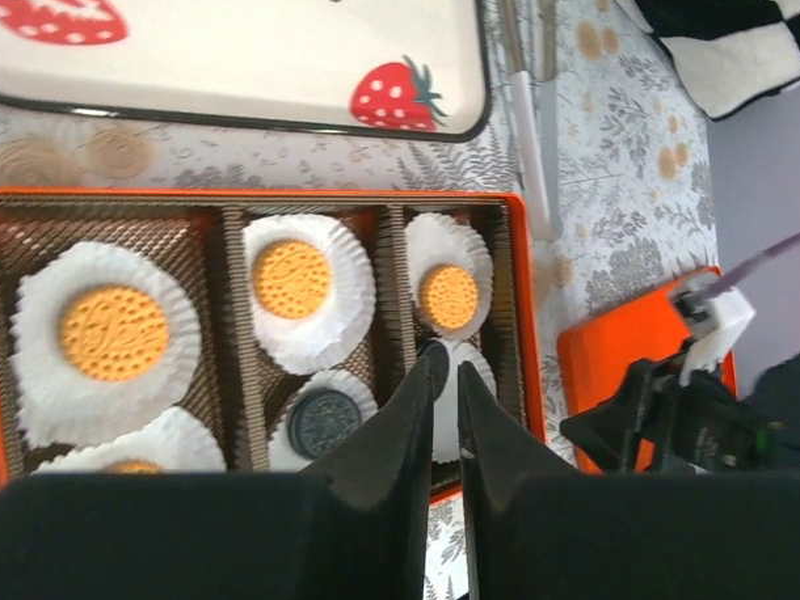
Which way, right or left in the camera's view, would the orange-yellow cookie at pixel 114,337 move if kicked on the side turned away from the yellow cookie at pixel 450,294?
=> right
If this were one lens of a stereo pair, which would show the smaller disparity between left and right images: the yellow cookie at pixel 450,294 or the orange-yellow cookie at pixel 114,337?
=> the yellow cookie
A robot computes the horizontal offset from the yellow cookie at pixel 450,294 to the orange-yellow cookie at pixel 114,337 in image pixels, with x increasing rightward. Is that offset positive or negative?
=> negative
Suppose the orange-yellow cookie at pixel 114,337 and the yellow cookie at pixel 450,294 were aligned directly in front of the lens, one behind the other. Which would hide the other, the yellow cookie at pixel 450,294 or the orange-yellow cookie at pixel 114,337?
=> the orange-yellow cookie
